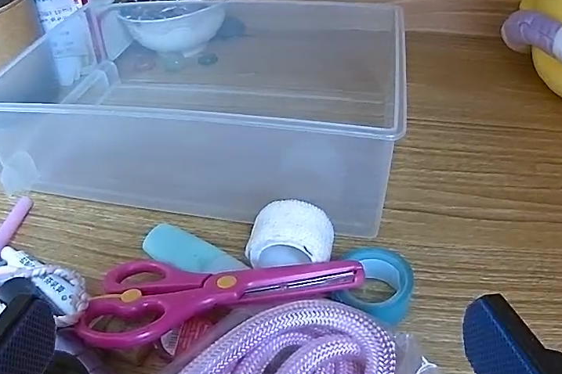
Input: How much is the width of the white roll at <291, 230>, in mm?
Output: Something like 39 millimetres.
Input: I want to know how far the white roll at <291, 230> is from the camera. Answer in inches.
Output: About 8.6 inches.
